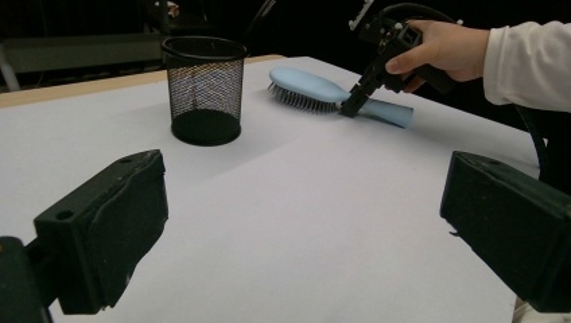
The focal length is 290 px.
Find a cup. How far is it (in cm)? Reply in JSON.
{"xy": [202, 58], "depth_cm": 26.8}
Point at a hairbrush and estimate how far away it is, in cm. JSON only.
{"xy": [298, 88], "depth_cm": 43.8}
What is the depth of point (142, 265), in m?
0.197
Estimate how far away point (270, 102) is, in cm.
45.5
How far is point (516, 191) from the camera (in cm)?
7.0
